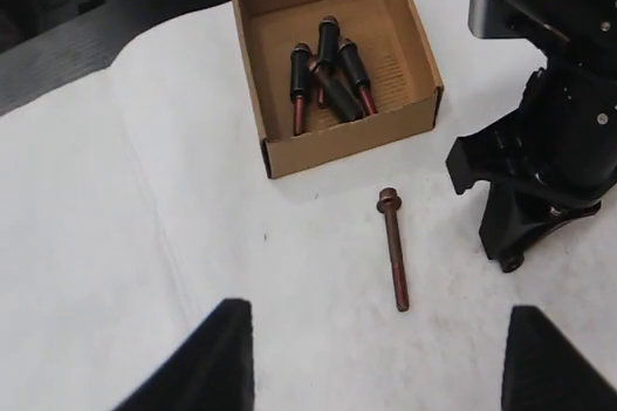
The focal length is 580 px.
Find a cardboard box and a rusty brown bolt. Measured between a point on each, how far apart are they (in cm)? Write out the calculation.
Cardboard box: pixel (418, 50), depth ≈ 42.5 cm
Rusty brown bolt: pixel (393, 248), depth ≈ 37.6 cm
Offset in the image plane ≈ 14.1 cm
Depth offset = 42.5 − 37.6 = 4.9 cm
Distance = √(offset in the image plane² + depth offset²) = √(14.1² + 4.9²) = 14.9 cm
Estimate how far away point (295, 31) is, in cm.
45.8
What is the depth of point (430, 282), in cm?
37.1
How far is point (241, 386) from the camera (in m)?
0.107
